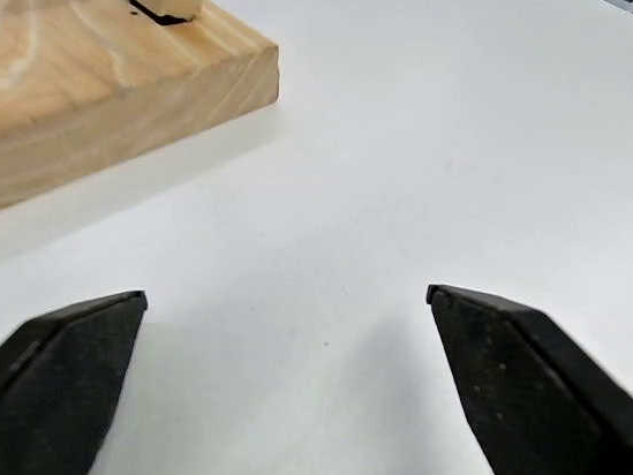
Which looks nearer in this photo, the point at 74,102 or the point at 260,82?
the point at 74,102

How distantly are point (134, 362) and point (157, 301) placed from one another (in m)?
0.019

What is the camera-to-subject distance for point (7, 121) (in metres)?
0.108

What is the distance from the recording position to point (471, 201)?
15.8 cm

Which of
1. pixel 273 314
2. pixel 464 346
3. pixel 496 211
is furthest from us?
pixel 496 211

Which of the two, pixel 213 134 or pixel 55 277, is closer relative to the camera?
pixel 55 277

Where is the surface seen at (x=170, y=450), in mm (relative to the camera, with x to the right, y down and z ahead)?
(-37, 54, 84)

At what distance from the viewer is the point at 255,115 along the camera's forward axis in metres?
0.171

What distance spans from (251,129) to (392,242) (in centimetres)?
8.3

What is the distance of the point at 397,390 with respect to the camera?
0.102m

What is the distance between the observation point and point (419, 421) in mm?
97

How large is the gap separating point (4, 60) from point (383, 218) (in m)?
0.156

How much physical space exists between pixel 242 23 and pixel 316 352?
0.156 m

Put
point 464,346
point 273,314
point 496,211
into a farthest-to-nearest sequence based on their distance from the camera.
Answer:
point 496,211 → point 273,314 → point 464,346

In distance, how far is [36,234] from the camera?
113 millimetres

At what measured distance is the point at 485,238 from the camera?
0.477 feet

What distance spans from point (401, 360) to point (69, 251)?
11.3cm

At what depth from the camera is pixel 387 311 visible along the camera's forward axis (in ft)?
0.385

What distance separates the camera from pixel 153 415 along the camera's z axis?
88 millimetres

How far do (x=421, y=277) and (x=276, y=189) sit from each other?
0.066 metres

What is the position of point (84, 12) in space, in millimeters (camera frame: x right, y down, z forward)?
(-105, -102, 159)

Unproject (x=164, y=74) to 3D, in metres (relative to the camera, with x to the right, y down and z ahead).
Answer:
(-0.059, -0.062, 0.136)

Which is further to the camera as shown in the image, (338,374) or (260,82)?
(260,82)
